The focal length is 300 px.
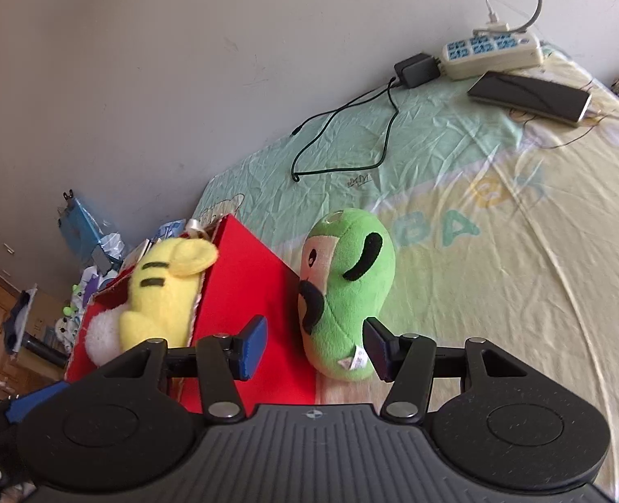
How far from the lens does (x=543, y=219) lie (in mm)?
195

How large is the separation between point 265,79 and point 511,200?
467 millimetres

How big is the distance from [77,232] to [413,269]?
1.01 meters

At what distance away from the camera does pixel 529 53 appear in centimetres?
27.2

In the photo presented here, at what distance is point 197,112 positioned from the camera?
55.5cm

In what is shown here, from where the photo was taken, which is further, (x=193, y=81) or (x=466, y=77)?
(x=193, y=81)

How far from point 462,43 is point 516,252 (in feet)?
1.25

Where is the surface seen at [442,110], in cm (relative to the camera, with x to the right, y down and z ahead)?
(17.7, -18.8, 34.8)

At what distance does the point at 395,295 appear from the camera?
24.7 cm

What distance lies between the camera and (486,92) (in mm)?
300

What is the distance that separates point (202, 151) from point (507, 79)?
2.007ft

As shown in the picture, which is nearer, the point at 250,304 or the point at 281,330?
the point at 250,304

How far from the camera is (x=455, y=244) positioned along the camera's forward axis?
0.24 m

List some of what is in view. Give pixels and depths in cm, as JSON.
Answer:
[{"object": "green plush", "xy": [347, 284], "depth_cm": 20.2}, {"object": "bed", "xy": [538, 268], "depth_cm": 18.0}]

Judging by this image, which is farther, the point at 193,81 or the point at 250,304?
the point at 193,81

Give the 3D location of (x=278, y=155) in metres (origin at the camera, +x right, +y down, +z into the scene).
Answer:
(-0.058, -0.180, 0.547)

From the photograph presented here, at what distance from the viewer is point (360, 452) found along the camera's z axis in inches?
1.78

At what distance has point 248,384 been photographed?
170mm
